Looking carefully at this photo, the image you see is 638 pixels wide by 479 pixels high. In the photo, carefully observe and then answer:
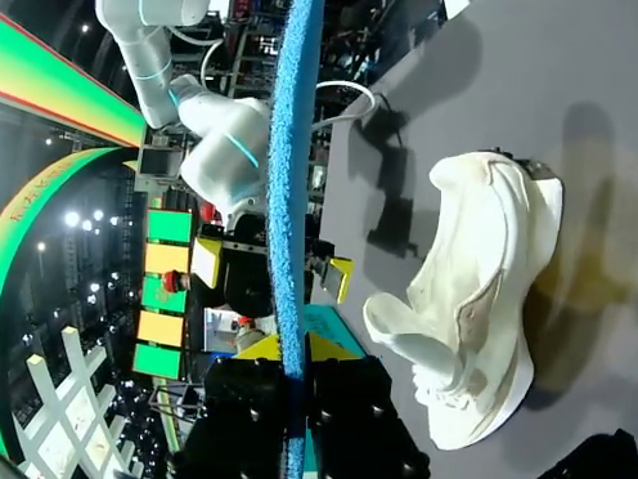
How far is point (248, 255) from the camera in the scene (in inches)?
10.68

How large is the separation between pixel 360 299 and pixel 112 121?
232.80 inches

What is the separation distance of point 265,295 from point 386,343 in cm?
16.5

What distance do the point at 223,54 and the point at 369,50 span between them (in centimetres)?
153.4

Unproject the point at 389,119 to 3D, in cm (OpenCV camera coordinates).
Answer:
(14.8, -25.0, 51.7)

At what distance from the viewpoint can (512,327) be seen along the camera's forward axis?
0.538 feet

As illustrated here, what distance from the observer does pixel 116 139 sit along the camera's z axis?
13.784 feet

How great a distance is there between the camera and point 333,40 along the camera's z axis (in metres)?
2.262

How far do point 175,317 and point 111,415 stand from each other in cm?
354.5

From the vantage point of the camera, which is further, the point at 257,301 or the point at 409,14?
the point at 409,14

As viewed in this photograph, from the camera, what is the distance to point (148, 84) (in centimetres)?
39.7

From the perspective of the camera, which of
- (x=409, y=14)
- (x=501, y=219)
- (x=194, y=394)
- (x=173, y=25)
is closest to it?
(x=501, y=219)

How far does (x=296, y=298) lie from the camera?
0.228ft

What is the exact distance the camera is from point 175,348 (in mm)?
6535

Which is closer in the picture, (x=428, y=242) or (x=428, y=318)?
(x=428, y=318)

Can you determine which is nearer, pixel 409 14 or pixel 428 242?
pixel 428 242

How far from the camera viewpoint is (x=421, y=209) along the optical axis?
0.400 meters

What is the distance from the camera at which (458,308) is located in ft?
0.511

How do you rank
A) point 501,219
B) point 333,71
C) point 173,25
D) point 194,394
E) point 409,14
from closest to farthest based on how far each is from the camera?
point 501,219
point 173,25
point 409,14
point 194,394
point 333,71

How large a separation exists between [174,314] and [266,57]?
22.547 feet

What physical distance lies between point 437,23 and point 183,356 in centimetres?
855.0

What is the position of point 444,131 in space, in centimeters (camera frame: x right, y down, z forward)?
(18.3, -15.4, 34.3)

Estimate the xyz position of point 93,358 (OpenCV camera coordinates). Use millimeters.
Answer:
(-4863, 2646, 3959)
